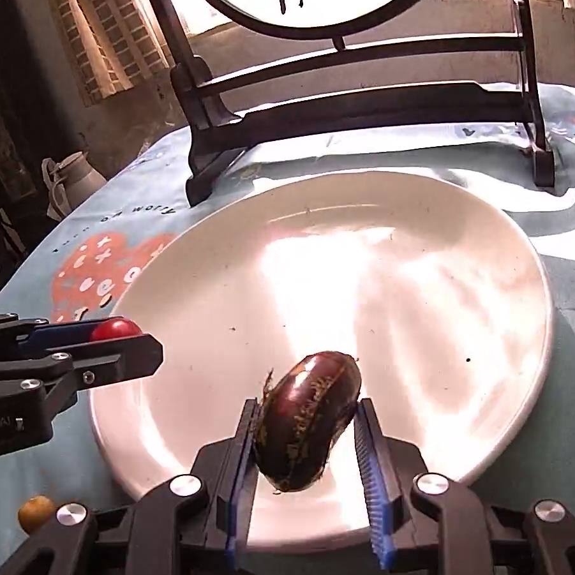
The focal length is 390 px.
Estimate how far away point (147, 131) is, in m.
1.168
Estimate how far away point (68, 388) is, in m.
0.118
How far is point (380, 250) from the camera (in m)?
0.251
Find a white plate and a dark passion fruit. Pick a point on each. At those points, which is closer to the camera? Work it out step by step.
White plate: pixel (399, 271), depth ≈ 23.2 cm
Dark passion fruit: pixel (303, 415), depth ≈ 9.3 cm
Compare the depths: 9.3 < 23.2
Closer to the camera: dark passion fruit
